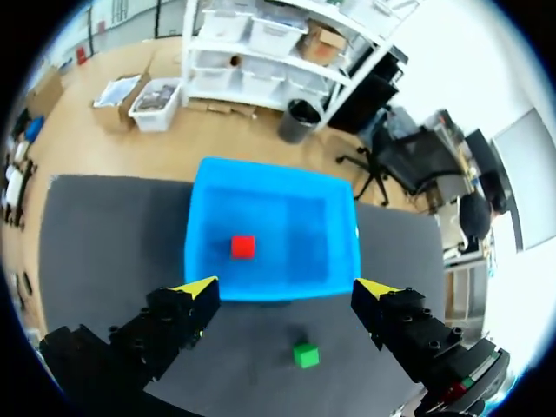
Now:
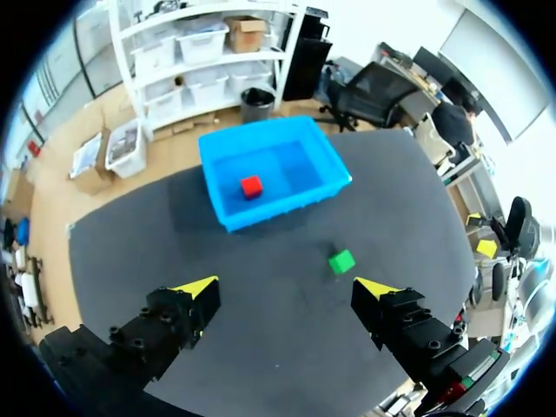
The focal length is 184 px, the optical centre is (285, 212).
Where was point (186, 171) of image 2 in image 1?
[176, 184]
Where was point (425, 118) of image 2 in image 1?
[453, 201]
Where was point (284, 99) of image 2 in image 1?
[328, 124]
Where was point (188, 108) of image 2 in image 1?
[233, 91]
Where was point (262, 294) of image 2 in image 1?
[210, 357]
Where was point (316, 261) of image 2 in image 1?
[280, 346]
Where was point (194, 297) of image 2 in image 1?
on the gripper
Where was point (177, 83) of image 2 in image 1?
[232, 62]
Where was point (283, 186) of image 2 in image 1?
[281, 254]
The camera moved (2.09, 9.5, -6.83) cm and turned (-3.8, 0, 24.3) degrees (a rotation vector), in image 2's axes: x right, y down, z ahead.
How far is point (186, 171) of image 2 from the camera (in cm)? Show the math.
In image 1: (176, 184)
Lens distortion: too large to triangulate
Estimated depth ≈ 32.2 cm
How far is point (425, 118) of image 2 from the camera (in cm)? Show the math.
In image 1: (453, 201)
Lens distortion: too large to triangulate
Estimated depth ≈ 110.3 cm
